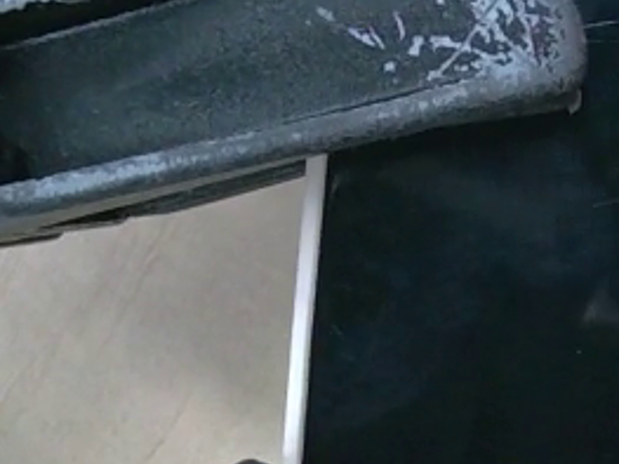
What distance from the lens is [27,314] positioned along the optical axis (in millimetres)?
292

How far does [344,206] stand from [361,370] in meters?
0.023

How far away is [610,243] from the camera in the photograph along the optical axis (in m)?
0.133

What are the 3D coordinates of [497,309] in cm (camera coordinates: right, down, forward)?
(2.5, 1.0, 13.7)

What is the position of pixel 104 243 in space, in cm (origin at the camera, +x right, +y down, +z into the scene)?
(-4.8, 0.4, 27.0)

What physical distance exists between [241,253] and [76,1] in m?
0.107

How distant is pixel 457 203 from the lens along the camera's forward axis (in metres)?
0.140

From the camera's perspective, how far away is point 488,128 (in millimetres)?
139

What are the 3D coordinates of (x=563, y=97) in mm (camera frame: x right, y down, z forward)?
(32, -17, 128)

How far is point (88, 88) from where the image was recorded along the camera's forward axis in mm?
137

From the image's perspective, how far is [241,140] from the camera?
130 millimetres

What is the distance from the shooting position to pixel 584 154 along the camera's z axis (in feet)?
0.442

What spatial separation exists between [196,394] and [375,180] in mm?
110

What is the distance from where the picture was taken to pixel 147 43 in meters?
0.135

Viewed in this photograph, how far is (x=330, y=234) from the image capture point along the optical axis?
147 millimetres
